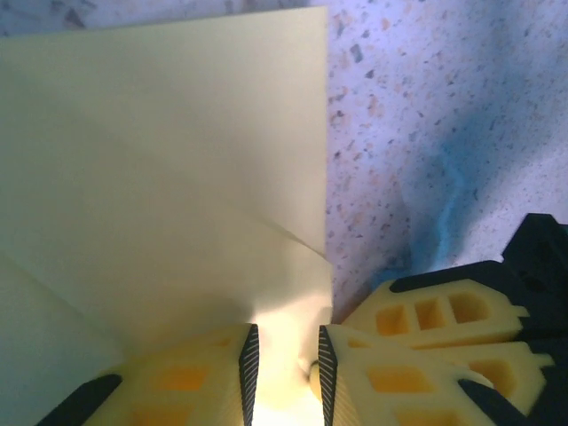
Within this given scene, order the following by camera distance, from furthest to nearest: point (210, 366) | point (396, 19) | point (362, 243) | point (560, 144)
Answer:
point (560, 144) > point (362, 243) > point (396, 19) > point (210, 366)

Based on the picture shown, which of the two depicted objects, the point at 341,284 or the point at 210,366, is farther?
the point at 341,284

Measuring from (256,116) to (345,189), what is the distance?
0.039 m

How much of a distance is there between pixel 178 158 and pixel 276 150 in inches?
0.91

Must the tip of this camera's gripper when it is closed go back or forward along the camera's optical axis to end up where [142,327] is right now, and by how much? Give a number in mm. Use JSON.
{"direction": "back", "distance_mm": 20}

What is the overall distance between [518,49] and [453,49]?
52mm

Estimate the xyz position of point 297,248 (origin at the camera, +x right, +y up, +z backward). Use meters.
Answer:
(0.004, -0.010, -0.096)

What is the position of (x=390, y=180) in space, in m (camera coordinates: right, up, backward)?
(0.035, 0.010, -0.113)

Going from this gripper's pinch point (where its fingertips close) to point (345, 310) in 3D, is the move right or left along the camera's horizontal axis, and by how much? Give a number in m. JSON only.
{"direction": "right", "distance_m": 0.021}

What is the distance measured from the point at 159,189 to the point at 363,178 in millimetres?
61

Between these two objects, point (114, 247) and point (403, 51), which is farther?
point (403, 51)

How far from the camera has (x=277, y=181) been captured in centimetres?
8.2

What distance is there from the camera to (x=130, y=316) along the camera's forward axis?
70mm

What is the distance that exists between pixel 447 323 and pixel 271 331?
0.177 feet

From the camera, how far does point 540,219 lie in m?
0.121

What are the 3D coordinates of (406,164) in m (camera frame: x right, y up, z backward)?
(0.041, 0.016, -0.116)

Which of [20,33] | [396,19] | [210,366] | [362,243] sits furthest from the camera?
[362,243]

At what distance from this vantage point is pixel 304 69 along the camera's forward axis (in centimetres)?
7.6

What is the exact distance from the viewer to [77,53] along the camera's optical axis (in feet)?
0.162

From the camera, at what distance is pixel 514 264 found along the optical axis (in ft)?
0.428

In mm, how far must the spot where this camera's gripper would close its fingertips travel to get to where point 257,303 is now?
13

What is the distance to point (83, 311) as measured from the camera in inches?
2.50

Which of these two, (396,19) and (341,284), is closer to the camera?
(396,19)

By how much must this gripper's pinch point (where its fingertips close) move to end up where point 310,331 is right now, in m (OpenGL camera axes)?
(0.007, -0.005, -0.020)

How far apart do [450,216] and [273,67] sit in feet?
0.391

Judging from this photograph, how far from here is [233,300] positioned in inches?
3.43

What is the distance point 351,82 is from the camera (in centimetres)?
8.6
